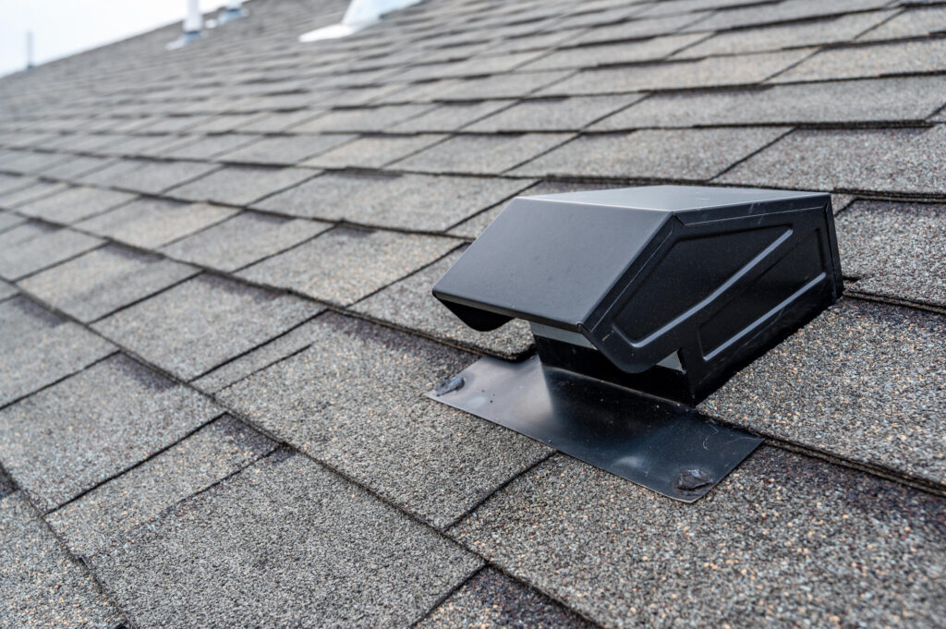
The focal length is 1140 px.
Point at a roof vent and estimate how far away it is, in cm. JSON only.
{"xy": [638, 316], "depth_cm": 85.4}
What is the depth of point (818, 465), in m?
0.809
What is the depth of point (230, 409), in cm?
112.9
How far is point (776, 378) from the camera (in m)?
0.906
